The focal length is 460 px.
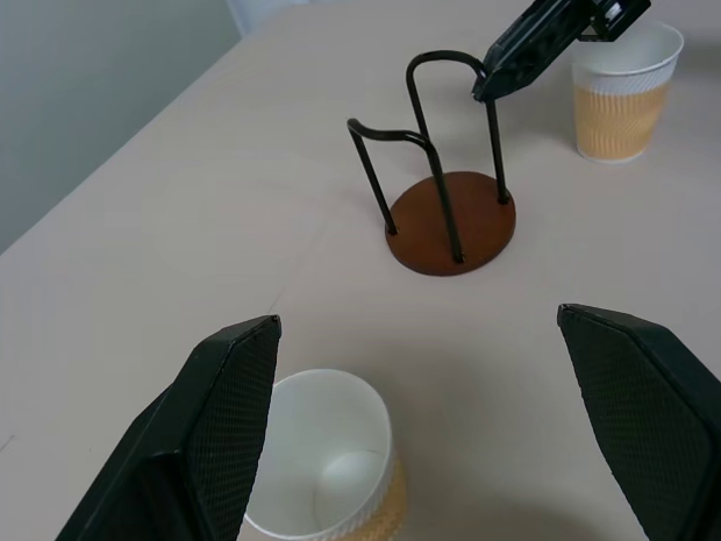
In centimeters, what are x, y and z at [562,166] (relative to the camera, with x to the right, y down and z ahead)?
(15.6, -8.0, 35.0)

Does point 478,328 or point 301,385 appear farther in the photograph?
point 478,328

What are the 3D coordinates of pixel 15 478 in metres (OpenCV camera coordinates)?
(-0.234, 0.141, 0.309)

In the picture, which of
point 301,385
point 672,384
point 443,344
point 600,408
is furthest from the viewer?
point 443,344

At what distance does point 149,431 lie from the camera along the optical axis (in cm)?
6.3

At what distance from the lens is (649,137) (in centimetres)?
33.6

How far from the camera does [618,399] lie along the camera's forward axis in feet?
0.262

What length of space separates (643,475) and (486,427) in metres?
0.186

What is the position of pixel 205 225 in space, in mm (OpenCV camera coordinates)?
(-146, -43, 433)

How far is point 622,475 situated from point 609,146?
32.3 cm

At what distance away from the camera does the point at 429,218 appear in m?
0.353

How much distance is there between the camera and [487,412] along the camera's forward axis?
255 millimetres

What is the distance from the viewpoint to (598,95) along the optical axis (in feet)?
1.048

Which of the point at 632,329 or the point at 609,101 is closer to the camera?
the point at 632,329

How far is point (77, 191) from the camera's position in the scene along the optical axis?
57.4 cm

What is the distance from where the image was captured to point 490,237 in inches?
12.88

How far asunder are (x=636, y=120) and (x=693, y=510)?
33.2 centimetres

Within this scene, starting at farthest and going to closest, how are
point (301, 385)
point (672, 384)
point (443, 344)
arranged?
point (443, 344), point (301, 385), point (672, 384)

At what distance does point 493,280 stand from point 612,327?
9.02 inches

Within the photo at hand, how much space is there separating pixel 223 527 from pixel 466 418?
0.682 feet

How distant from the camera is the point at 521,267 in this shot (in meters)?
0.306

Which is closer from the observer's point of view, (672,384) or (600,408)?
(672,384)

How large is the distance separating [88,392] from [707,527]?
14.85 inches
